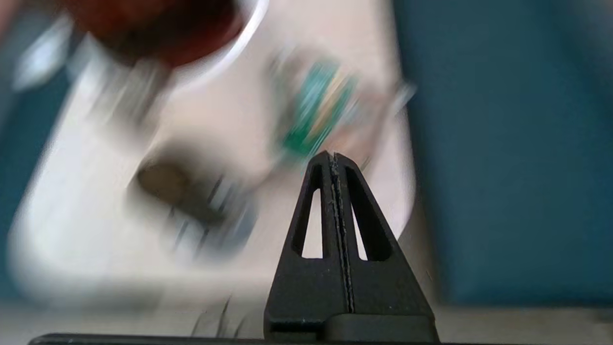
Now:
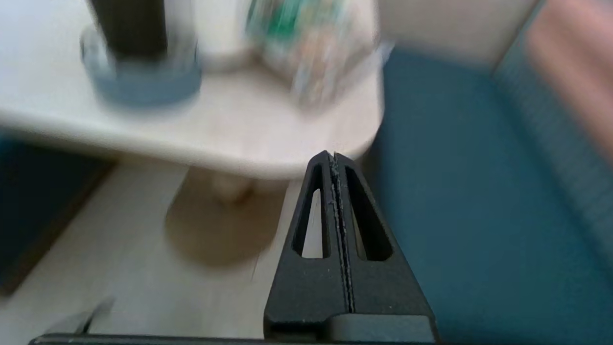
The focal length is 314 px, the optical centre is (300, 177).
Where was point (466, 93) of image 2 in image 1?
[494, 16]
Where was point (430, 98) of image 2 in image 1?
[454, 39]
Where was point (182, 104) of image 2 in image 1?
[246, 241]
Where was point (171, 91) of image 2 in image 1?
[237, 244]
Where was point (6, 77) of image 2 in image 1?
[117, 254]
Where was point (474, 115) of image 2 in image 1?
[506, 46]
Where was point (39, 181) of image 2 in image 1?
hidden
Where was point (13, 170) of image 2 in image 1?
hidden
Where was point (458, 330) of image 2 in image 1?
[509, 298]
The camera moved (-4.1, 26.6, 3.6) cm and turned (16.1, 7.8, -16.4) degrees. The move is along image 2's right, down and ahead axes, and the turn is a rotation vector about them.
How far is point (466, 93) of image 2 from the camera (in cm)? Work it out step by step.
Same point in image 1: (494, 16)
Lens distortion: small
Without the rotation = (494, 16) rotated by (-16.1, -7.8, 16.4) degrees = (449, 167)
Parallax in y = 167 − 93 = 74 px
Pixels from centre = 167 − 177 = -10 px
Depth = (focal length × move down − pixels from centre × move ahead) ÷ parallax = (314 × 26.6 − (-10) × 3.6) ÷ 74 = (8352.4 − (-36)) ÷ 74 = 8388.4 ÷ 74 = 113.4 cm
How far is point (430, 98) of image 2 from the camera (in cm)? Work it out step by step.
Same point in image 1: (454, 39)
Lens distortion: small
Without the rotation = (454, 39) rotated by (-16.1, -7.8, 16.4) degrees = (414, 175)
Parallax in y = 175 − 98 = 77 px
Pixels from centre = 175 − 177 = -2 px
Depth = (focal length × move down − pixels from centre × move ahead) ÷ parallax = (314 × 26.6 − (-2) × 3.6) ÷ 77 = (8352.4 − (-7.2)) ÷ 77 = 8359.6 ÷ 77 = 108.6 cm
